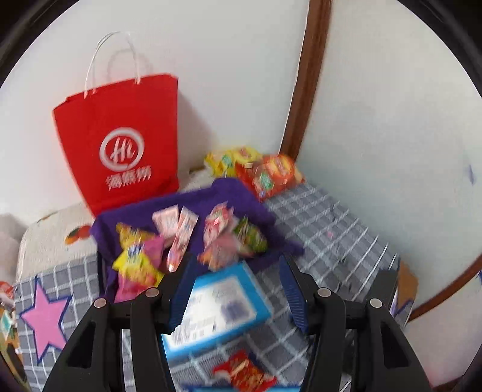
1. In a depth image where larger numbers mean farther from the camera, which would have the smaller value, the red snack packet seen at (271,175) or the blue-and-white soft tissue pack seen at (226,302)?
the blue-and-white soft tissue pack
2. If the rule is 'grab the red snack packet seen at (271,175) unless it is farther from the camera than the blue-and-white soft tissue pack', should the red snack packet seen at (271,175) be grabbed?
no
